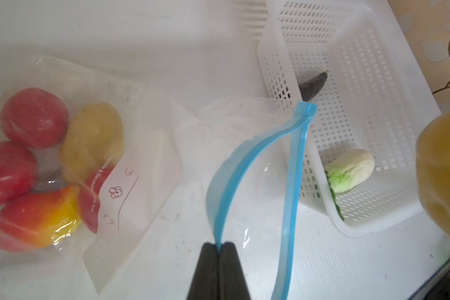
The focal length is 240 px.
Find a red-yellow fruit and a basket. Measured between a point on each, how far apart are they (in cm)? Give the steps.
Red-yellow fruit: pixel (39, 220), depth: about 22.9 cm
Basket: pixel (322, 32), depth: about 47.1 cm
Gap in the image plane: about 45.8 cm
Depth gap = 47.1 - 22.9 = 24.2 cm
Total distance = sqrt(gap in the image plane^2 + depth gap^2) = sqrt(45.8^2 + 24.2^2) = 51.8 cm
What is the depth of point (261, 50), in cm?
42.9
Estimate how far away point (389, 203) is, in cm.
35.1
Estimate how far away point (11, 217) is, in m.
0.224
